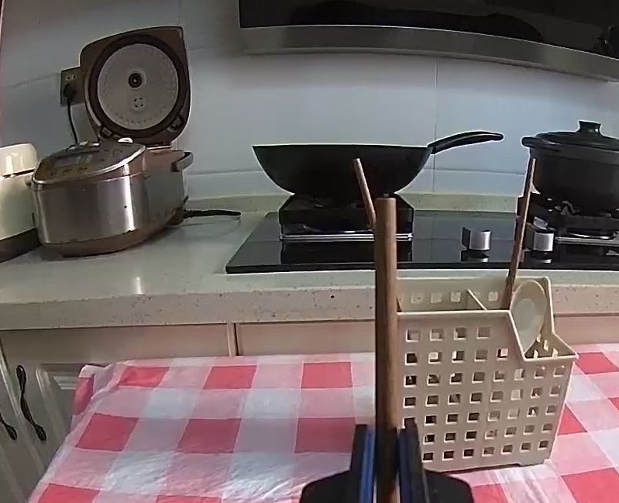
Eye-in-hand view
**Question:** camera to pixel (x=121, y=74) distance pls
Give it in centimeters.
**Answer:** 97.7 centimeters or so.

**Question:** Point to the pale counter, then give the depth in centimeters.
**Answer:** (x=78, y=277), 67.4 centimeters

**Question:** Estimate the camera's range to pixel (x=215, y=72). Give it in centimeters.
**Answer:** I'd say 108.4 centimeters.

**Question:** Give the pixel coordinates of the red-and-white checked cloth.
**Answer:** (x=202, y=433)

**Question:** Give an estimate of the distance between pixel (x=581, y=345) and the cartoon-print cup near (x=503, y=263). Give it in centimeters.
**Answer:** I can't tell, because I don't see any cartoon-print cup.

